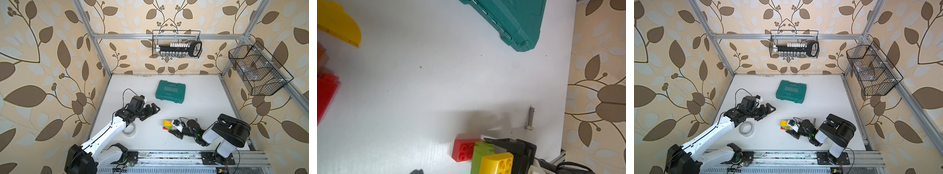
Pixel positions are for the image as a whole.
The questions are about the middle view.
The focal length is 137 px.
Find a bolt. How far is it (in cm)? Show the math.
Pixel: (530, 118)
Opposite edges: (528, 129), (534, 108)
Span in pixels = √((534 - 528)² + (129 - 108)²) = 22 px
Real span ≈ 6.2 cm
Distance from the camera = focal length × real span / span in pixels = 137 × 6.2 / 22 = 38.6 cm
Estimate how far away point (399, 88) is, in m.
0.181
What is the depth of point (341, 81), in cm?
14.5
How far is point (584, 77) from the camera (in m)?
0.662
